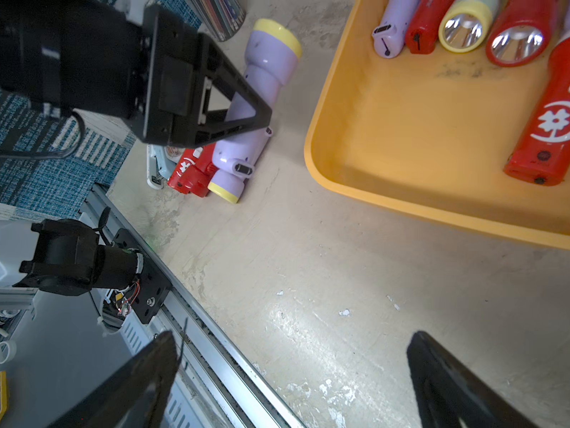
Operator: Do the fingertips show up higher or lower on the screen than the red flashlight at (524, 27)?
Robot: lower
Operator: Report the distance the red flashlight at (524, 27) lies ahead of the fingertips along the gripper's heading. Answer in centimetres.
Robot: 20.2 cm
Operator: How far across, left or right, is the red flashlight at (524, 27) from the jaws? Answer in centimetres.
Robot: right by 20.7 cm
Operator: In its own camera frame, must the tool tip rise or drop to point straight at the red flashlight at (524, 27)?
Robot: up
